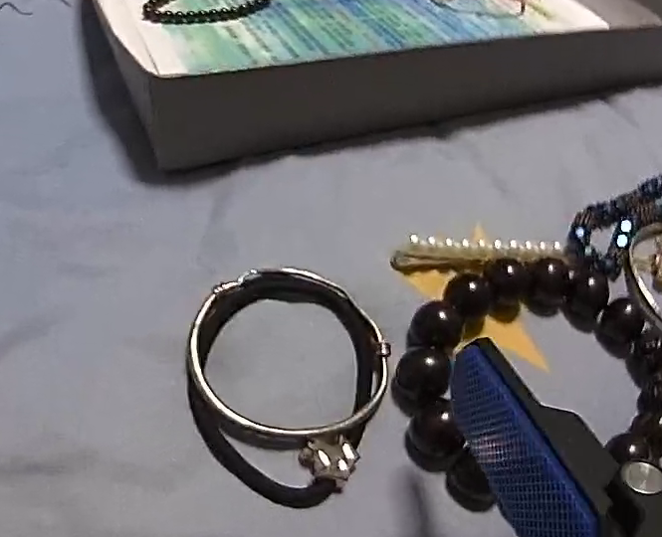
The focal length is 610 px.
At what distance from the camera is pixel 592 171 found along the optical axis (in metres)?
0.223

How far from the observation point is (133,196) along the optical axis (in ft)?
0.604

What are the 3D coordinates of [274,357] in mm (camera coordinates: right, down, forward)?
(-14, 22, 151)

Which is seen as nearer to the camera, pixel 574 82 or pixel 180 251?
pixel 180 251

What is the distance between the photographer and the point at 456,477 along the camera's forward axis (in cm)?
13.6

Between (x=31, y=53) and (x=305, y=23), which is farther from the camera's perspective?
(x=305, y=23)

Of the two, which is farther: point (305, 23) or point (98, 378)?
point (305, 23)

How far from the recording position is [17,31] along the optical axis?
0.253 metres

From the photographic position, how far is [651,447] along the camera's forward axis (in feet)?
0.485

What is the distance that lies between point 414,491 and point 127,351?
76mm

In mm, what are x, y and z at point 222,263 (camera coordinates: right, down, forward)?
(-30, -1, 168)

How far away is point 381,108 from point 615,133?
0.367 ft

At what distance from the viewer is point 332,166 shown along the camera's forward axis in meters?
0.205

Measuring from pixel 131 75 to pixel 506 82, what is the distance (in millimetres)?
146

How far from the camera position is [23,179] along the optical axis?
181mm

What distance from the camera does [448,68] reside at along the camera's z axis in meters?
0.215

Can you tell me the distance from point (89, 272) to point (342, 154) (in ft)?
0.318
